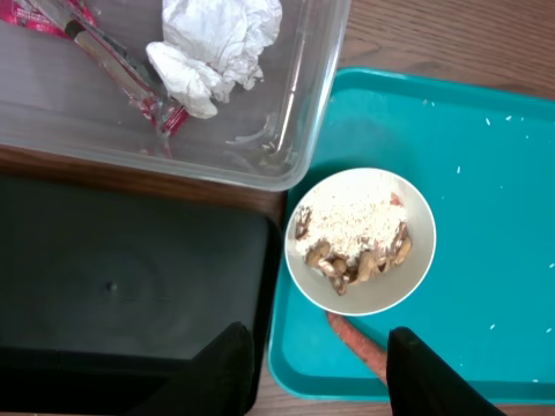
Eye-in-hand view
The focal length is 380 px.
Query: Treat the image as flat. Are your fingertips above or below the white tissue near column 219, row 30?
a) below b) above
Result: a
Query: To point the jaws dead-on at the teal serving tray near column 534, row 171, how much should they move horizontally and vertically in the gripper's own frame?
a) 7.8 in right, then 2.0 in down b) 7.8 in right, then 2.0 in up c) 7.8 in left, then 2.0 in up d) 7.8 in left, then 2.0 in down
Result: a
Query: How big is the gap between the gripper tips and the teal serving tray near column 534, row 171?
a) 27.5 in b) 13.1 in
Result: b
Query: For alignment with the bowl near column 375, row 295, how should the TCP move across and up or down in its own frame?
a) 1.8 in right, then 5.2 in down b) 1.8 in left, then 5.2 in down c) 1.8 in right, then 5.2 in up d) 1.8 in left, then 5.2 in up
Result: a
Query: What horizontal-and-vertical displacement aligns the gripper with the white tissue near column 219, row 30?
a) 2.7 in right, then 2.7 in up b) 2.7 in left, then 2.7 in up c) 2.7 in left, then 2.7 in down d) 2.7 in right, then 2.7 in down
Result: b
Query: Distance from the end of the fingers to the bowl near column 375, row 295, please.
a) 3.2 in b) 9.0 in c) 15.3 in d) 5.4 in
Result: b
